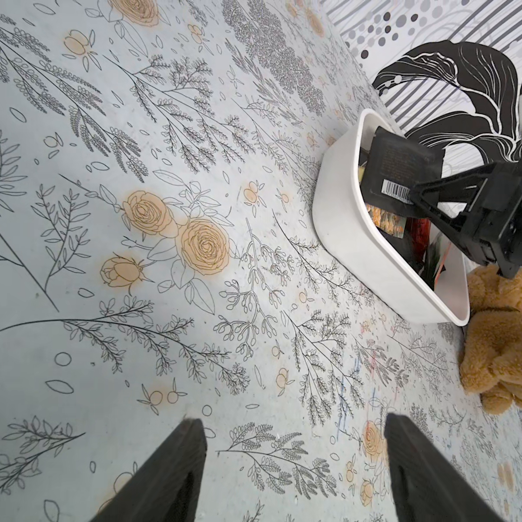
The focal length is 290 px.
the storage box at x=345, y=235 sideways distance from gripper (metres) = right by 0.05
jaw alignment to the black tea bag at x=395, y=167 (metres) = right by 0.11, up by 0.03
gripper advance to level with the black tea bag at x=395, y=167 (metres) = 0.25
